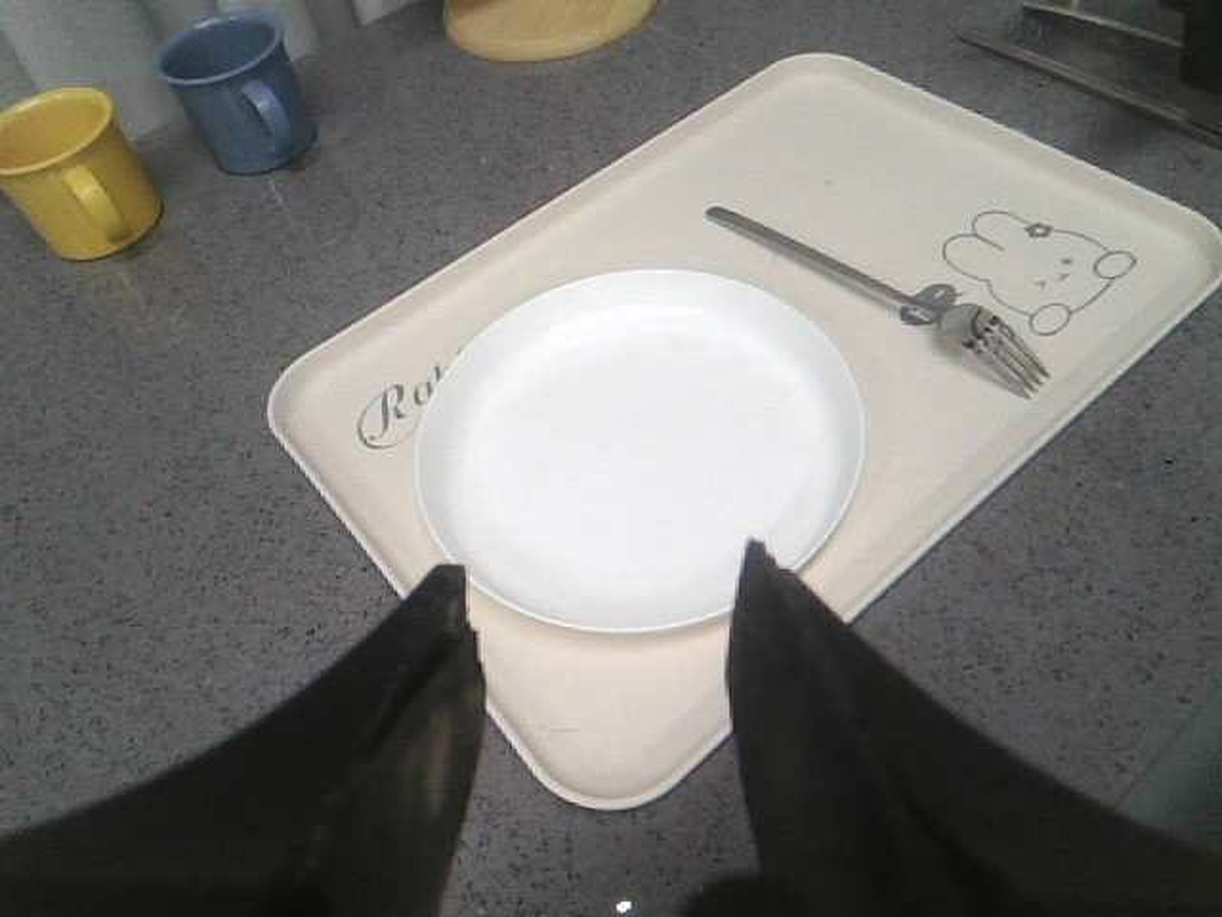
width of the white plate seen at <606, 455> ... 182 mm
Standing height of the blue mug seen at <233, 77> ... 69 mm
